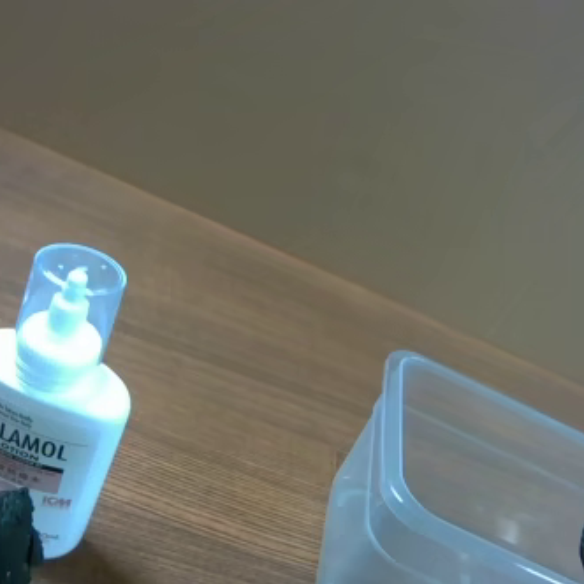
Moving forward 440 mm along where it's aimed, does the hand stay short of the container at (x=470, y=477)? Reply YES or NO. NO
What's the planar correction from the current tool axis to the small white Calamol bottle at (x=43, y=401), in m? It's 0.091 m left and 0.039 m down.
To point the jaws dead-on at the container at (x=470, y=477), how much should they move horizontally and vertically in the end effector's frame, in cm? You'd move 10.1 cm right and 18.1 cm down.
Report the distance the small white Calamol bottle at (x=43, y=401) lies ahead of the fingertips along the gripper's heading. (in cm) Something like 9.0 cm.
